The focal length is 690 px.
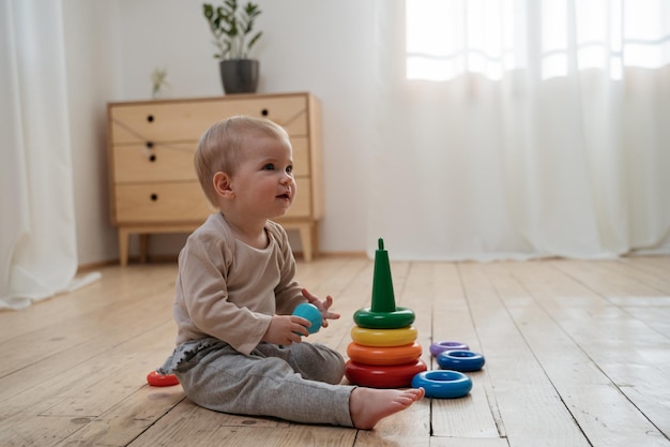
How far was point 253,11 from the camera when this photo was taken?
3.53 m

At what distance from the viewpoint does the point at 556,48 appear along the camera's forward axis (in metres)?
3.33

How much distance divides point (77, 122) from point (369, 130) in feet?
4.85

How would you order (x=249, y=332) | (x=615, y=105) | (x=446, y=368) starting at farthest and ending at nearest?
(x=615, y=105)
(x=446, y=368)
(x=249, y=332)

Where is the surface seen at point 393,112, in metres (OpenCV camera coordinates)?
(0.29, -0.56, 3.47)

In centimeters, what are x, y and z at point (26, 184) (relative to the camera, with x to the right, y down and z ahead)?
(-110, -14, 246)

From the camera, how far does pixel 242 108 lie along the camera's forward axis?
3.37 meters

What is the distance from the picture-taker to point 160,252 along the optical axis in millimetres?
3875

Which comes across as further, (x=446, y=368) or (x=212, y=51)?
(x=212, y=51)

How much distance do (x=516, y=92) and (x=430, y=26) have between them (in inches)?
21.1

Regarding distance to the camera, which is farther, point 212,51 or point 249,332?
point 212,51

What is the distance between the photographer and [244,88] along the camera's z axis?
3469 millimetres

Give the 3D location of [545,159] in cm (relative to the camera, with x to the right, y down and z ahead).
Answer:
(102, -31, 336)

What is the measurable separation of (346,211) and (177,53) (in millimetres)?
1271

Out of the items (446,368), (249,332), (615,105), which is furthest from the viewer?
(615,105)

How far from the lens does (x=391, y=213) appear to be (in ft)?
11.5

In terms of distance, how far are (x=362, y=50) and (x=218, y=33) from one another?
0.77 m

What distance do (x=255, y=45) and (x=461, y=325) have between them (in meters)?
2.39

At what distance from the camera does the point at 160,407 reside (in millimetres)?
1135

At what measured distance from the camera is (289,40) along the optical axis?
3.67 m

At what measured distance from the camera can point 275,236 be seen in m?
1.27

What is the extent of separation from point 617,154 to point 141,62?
2.53 metres

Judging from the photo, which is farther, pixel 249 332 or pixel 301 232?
pixel 301 232
